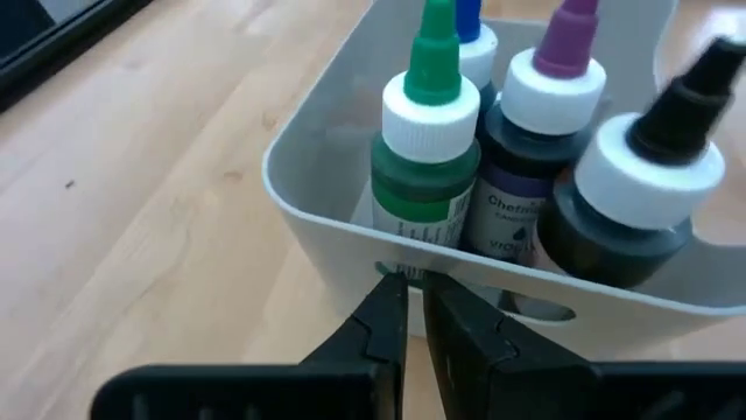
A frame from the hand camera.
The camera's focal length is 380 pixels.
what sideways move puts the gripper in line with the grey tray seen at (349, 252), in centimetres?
It's 1.8 cm left.
